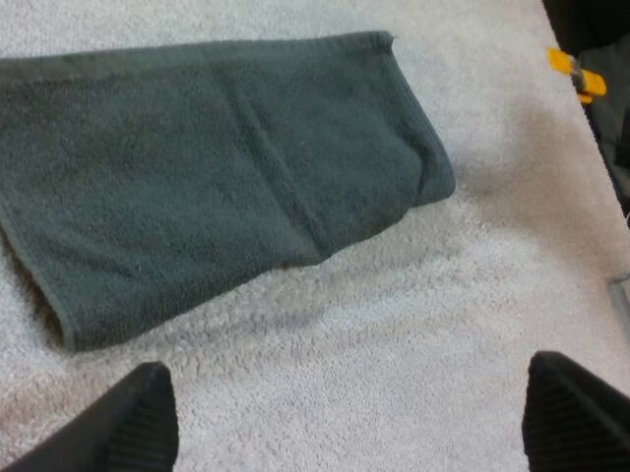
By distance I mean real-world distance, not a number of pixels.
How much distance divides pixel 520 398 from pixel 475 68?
296 millimetres

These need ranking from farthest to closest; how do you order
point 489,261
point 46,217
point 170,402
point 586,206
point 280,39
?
point 586,206 > point 489,261 > point 280,39 > point 46,217 > point 170,402

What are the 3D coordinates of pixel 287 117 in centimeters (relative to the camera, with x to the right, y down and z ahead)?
(-2.6, -8.4, 38.8)

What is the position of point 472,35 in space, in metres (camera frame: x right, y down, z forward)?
(0.135, -0.197, 0.564)

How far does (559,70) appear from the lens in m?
0.66

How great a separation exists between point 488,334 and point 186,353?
23.9 centimetres

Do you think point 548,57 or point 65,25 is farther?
point 548,57

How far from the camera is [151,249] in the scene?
30.2cm

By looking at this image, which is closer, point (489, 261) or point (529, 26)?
point (489, 261)

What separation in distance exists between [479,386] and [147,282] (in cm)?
24.4

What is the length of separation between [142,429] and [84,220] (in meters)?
0.23

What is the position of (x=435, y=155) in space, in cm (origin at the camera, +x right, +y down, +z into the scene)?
(8.2, -6.9, 45.7)

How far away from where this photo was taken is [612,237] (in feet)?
2.00

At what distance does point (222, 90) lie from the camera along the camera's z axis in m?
0.36

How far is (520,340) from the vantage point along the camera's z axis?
1.520ft

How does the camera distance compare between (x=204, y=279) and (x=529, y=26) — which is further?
(x=529, y=26)

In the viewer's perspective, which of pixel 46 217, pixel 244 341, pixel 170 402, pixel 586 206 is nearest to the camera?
pixel 170 402

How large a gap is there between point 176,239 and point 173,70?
10.3 centimetres

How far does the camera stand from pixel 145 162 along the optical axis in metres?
0.32

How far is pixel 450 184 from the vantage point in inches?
18.10

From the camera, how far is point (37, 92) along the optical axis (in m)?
0.29

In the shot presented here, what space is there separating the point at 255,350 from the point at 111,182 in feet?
0.37

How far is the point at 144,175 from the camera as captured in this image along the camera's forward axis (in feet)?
1.03
